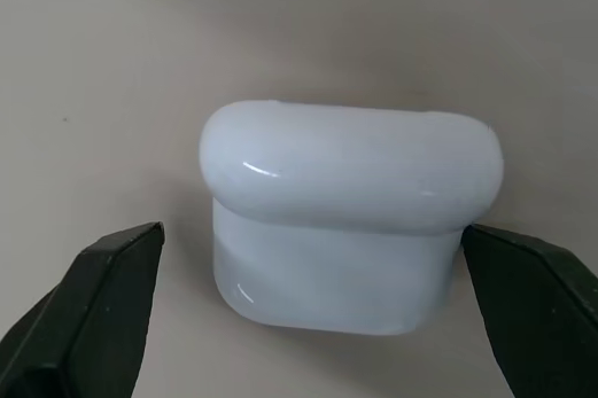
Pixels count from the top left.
Would you mind estimating how wide the white case is? Give it in centimetres. Looks like 4.7 cm.
How much distance separates the camera from the white case? Give it in centimetres. About 8.0 cm.
